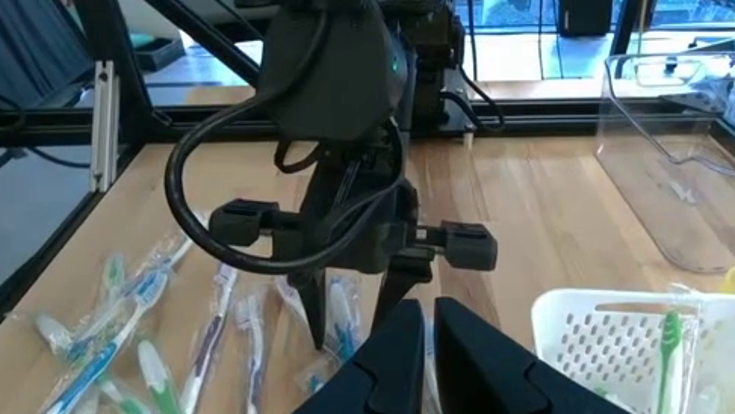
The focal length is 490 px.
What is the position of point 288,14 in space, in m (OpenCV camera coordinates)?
(-0.035, -0.085, 0.221)

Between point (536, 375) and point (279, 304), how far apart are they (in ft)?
1.162

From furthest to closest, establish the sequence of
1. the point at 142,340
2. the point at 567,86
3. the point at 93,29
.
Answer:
the point at 567,86, the point at 93,29, the point at 142,340

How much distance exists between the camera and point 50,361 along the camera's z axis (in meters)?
0.365

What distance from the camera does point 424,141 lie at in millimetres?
618

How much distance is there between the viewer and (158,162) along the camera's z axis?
603 millimetres

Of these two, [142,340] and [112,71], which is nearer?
[142,340]

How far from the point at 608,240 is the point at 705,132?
0.275m

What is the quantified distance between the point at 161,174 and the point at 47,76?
2703mm

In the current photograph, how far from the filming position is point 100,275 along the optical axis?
1.444ft

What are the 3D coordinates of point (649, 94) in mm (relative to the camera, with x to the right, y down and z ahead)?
(377, -150, 643)

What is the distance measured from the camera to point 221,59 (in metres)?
0.587

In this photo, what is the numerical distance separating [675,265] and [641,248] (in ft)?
0.100

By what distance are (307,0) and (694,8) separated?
3.731 metres

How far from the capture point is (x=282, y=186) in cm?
54.8

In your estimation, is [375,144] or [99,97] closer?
[375,144]

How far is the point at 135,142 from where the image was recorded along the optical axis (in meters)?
0.634

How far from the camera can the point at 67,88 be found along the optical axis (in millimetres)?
2886

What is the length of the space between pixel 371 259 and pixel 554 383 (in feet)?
0.622

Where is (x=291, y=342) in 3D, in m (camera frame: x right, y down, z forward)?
(-0.057, 0.103, 0.371)

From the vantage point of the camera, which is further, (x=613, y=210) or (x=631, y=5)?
(x=631, y=5)

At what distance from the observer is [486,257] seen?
299 mm

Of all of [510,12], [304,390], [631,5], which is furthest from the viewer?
[510,12]
